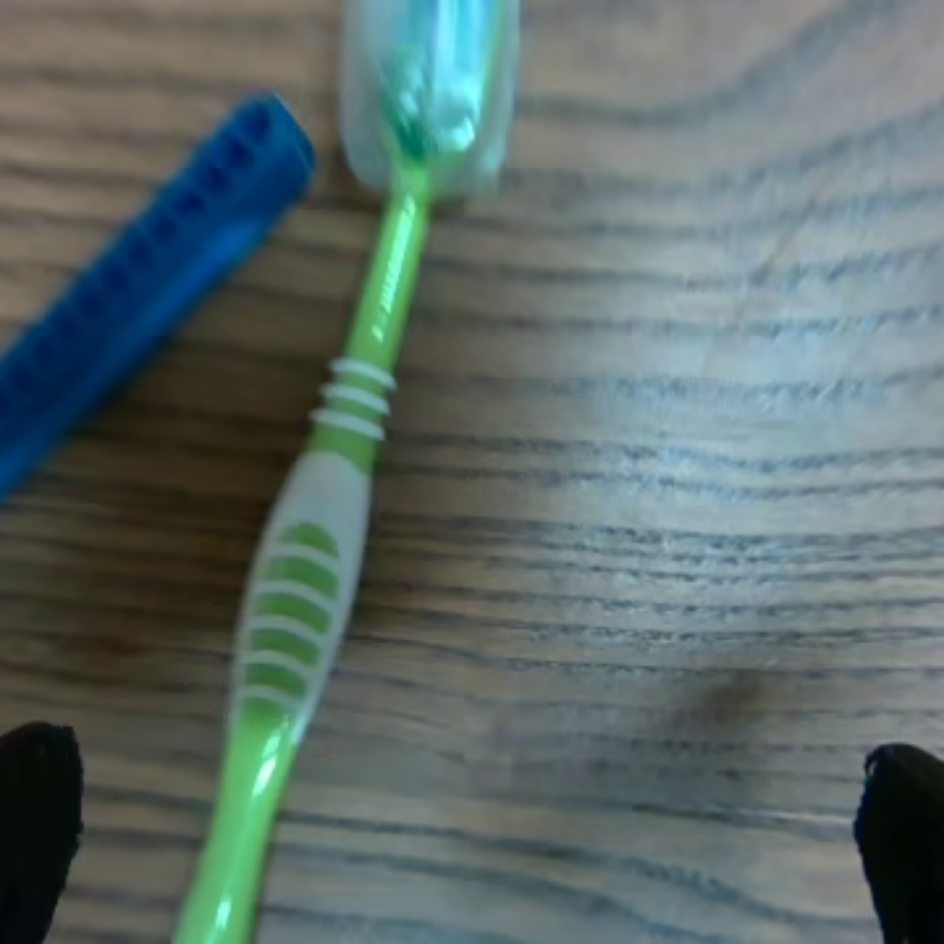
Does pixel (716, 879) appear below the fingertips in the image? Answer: yes
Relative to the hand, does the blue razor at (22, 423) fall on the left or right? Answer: left
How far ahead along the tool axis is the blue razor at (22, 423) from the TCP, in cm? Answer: 3.4 cm
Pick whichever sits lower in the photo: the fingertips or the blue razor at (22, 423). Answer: the fingertips
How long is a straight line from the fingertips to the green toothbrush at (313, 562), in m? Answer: 0.032 m
